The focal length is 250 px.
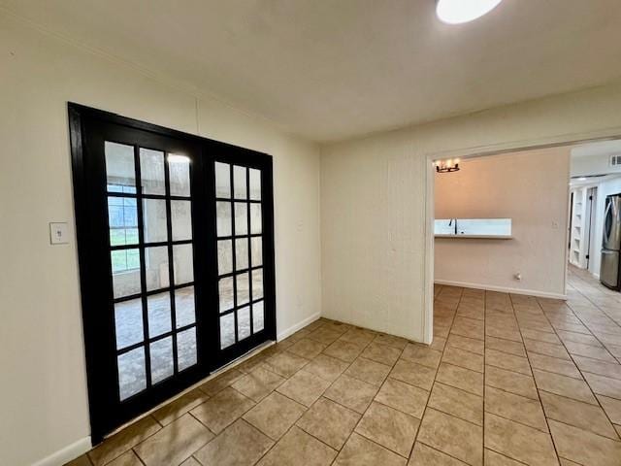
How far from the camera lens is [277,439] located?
170 cm

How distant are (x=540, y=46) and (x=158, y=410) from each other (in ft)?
11.9

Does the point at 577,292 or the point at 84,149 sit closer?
the point at 84,149

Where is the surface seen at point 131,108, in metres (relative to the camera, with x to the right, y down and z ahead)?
(-1.25, -0.87, 1.78)

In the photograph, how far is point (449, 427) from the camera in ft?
5.80

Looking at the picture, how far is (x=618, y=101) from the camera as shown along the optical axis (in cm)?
202

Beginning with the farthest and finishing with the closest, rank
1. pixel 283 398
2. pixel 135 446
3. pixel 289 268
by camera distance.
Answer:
pixel 289 268 > pixel 283 398 > pixel 135 446

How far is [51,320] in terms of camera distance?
1.49 meters

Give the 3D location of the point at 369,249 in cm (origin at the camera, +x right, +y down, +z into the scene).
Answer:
(77, 22, 333)

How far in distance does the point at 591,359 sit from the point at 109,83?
188 inches

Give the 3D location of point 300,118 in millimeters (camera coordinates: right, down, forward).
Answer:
(-108, -1209, 2695)

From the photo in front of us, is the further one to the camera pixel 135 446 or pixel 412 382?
pixel 412 382

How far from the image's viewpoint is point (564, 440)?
5.41ft

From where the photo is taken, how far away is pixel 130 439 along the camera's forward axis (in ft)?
5.58

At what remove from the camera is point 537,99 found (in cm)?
227

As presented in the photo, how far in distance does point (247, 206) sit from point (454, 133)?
2.30 metres

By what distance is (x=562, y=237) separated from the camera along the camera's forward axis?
4.29 meters

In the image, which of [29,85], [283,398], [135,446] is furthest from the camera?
[283,398]

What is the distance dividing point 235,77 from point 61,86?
104 centimetres

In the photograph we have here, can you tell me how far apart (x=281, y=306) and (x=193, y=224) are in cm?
149

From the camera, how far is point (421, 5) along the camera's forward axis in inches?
49.5

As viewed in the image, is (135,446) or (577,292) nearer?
(135,446)

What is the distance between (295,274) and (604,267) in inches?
248
